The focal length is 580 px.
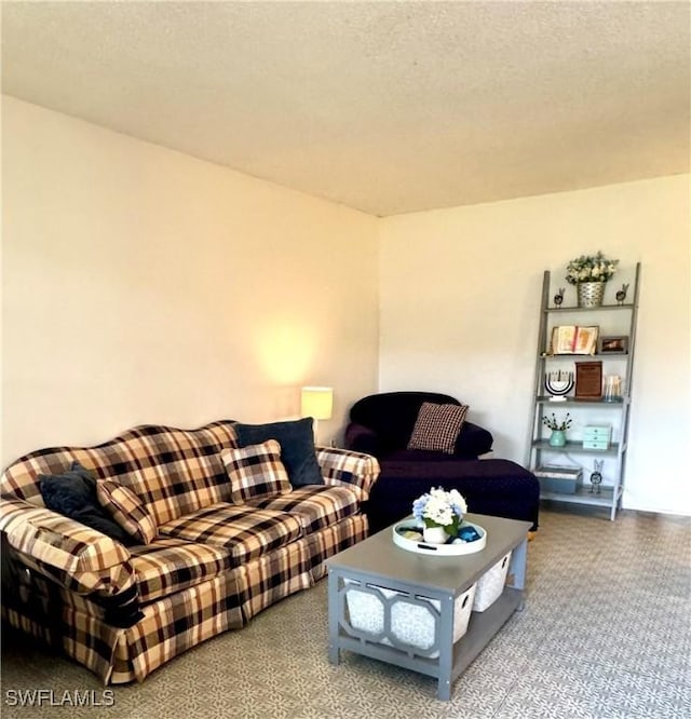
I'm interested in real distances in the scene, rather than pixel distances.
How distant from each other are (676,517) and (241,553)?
336 centimetres

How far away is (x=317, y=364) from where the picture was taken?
4.77m

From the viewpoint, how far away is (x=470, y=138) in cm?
336

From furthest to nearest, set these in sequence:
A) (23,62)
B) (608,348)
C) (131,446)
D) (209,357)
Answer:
(608,348) → (209,357) → (131,446) → (23,62)

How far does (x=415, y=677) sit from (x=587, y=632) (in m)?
0.90

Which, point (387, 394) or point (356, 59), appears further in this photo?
point (387, 394)

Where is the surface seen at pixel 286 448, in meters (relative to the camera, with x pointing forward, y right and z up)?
(3.69, -0.37, -0.56)

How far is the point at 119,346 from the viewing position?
3.22m

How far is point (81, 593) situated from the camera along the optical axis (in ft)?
7.03

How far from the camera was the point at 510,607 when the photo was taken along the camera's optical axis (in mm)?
2770

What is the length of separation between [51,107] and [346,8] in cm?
168

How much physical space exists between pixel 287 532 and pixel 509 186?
10.1 ft

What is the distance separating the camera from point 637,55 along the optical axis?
2.38 metres

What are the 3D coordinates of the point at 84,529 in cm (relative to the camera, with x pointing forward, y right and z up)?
(221, -99, -64)

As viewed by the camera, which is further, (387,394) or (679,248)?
(387,394)

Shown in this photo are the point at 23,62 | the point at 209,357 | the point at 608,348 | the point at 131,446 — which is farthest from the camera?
the point at 608,348

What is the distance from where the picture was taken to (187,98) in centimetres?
276

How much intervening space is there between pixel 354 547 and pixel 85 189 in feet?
7.44

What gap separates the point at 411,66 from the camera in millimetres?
2451

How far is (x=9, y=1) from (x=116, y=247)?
1386 mm

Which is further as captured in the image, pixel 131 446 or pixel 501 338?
pixel 501 338

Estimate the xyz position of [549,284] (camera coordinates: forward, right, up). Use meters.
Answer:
(4.78, 1.67, 0.62)

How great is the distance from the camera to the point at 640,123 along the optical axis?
3.18m
